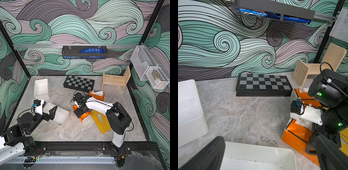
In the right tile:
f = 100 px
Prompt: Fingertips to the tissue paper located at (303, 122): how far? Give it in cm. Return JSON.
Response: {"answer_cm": 24.9}

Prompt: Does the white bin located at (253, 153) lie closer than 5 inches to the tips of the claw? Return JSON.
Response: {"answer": false}

